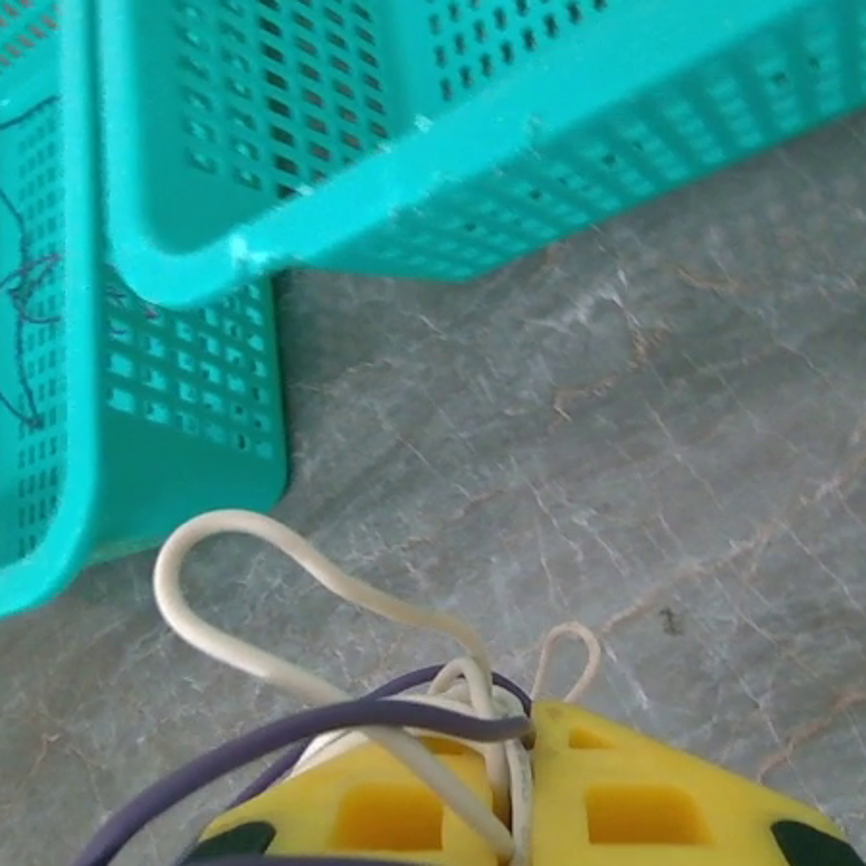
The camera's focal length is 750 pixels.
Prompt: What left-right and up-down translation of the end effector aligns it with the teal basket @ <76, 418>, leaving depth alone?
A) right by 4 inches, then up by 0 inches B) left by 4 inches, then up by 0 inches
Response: B) left by 4 inches, then up by 0 inches

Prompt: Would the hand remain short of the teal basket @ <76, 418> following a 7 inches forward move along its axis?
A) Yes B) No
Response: B) No

